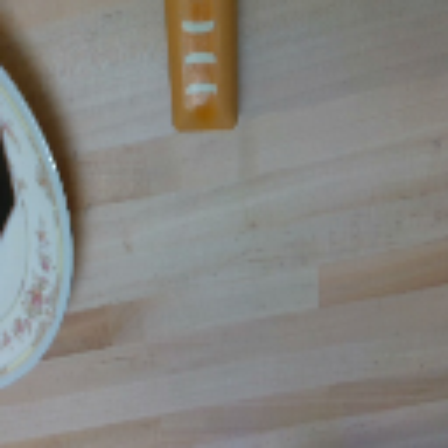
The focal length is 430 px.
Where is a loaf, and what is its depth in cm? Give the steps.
Location: (201, 64)
Opposite edges: (169, 66), (236, 66)
Apparent size = 236 − 169 = 67 px
Real size ≈ 4.6 cm
Depth = focal length × real size ÷ apparent size = 430 × 4.6 ÷ 67 = 29.5 cm
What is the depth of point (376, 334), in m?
0.412
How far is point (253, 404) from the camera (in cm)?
44.6
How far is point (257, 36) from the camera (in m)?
0.312
